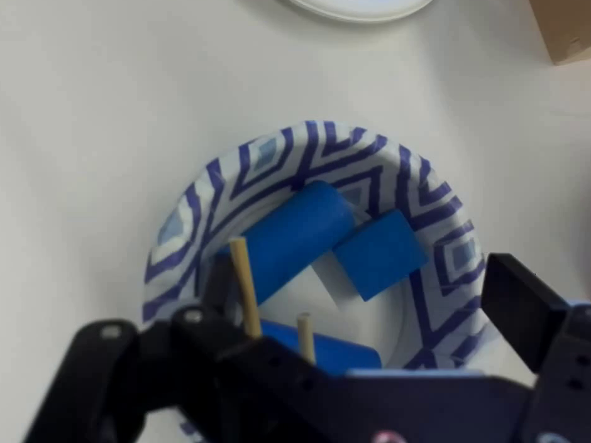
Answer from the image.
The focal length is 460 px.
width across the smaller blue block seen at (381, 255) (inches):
1.5
